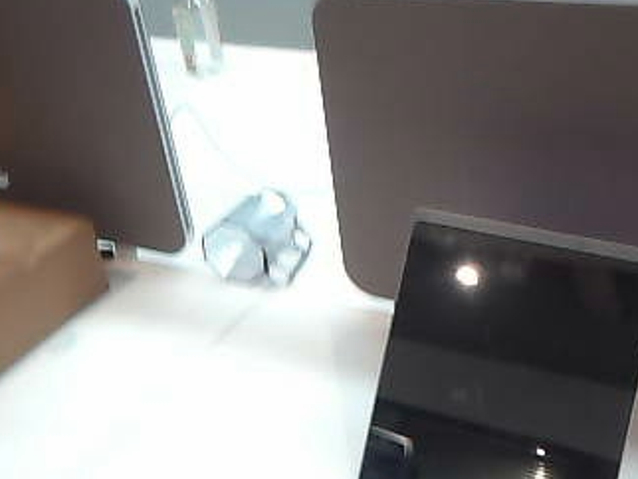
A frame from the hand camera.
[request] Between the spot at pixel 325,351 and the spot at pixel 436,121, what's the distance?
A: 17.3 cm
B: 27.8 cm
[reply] B: 27.8 cm
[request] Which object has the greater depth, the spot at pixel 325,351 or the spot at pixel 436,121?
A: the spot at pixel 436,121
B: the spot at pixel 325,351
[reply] B: the spot at pixel 325,351
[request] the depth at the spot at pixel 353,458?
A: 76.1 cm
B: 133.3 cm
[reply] A: 76.1 cm
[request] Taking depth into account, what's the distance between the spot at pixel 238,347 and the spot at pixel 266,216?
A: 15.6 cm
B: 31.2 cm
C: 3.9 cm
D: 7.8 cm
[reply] A: 15.6 cm
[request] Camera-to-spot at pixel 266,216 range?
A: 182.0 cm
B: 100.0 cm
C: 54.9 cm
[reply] B: 100.0 cm
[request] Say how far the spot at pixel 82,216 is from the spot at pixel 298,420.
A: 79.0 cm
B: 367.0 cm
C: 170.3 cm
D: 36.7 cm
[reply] D: 36.7 cm
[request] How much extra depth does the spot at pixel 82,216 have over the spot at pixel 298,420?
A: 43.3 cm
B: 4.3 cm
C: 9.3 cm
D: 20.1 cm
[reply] D: 20.1 cm
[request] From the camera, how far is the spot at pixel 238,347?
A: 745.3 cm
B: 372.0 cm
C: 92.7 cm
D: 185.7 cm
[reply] C: 92.7 cm
